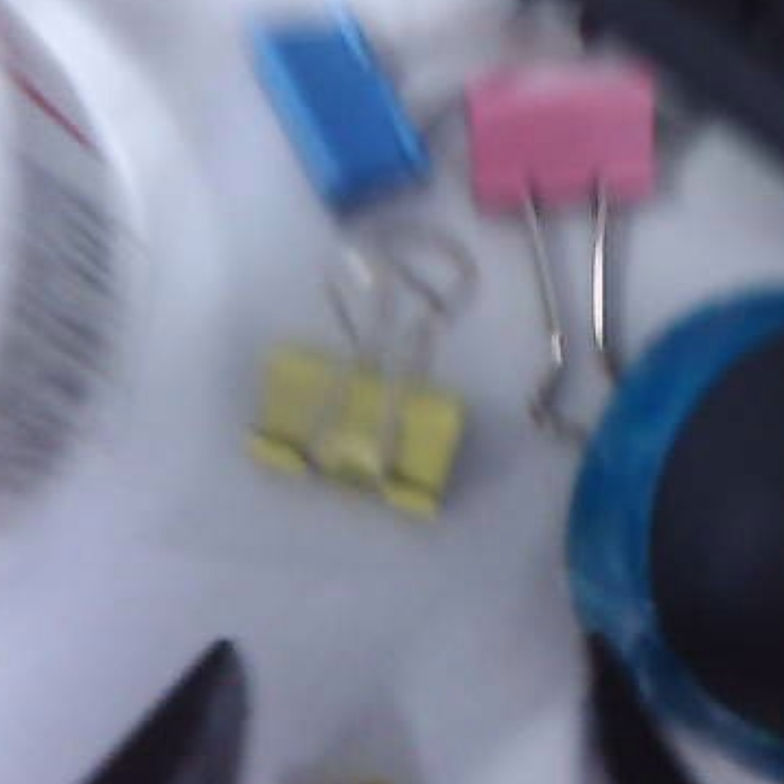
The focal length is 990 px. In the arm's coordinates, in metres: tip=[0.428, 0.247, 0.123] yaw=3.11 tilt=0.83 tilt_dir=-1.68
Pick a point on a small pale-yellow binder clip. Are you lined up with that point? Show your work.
Small pale-yellow binder clip: pixel (362, 421)
Spot straight below the gripper: (421, 619)
Gap right in the image ≈ -0.009 m
Gap up in the image ≈ 0.024 m
Image right, in the arm's axes = (cos(yaw), sin(yaw)) = (cos(3.11), sin(3.11)) = (-1.000, 0.032)
Image up, in the arm's axes = (-sin(yaw), cos(yaw)) = (-0.032, -1.000)
Move = gap right * image right + gap up * image up = -0.009 * (-1.000, 0.032) + 0.024 * (-0.032, -1.000) = (0.008, -0.024) m
Target = tip + move = (0.428, 0.247) + (0.008, -0.024) = (0.436, 0.223) m
Distance to move = sqrt(0.008^2 + (-0.024)^2) = 0.025 m
Lined up (within 0.02 m)? 0.025 >= 0.02, so no
